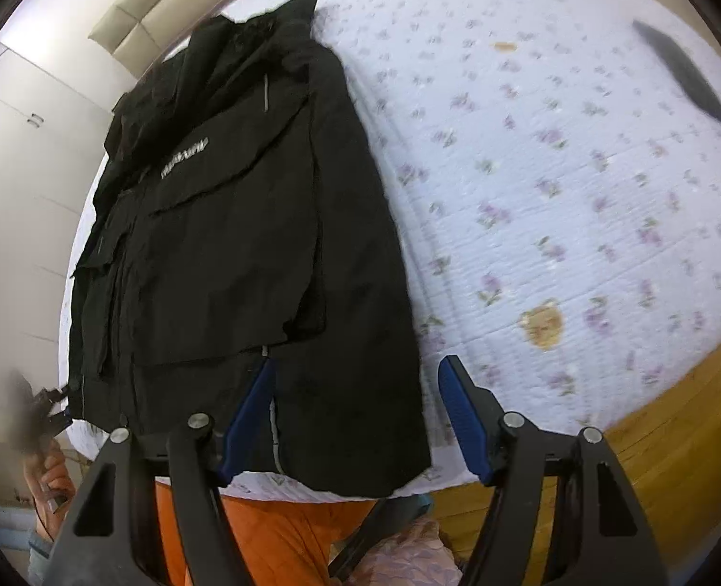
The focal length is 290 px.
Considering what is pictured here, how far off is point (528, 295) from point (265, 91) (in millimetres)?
284

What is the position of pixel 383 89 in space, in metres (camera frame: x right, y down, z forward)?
(0.019, -0.164, 0.192)

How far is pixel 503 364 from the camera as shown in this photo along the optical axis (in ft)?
0.43

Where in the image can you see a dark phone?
(683, 76)

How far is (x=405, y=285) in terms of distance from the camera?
145 mm

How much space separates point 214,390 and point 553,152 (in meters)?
0.26

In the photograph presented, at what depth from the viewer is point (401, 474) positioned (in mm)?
124

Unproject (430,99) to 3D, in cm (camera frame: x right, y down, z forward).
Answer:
(5.2, -14.1, 17.4)

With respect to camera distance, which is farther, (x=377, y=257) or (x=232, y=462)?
(x=377, y=257)

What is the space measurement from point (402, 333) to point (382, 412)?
4.0cm

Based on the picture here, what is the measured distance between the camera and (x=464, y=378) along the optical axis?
9.7 cm

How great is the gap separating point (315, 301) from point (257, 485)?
5.68 inches

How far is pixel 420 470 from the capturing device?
0.12 metres

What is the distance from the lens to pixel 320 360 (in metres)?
0.15

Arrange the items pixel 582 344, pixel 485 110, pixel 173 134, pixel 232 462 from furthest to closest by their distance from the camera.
pixel 173 134, pixel 485 110, pixel 582 344, pixel 232 462

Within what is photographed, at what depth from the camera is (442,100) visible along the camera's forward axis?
171mm

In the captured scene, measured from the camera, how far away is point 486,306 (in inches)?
5.48
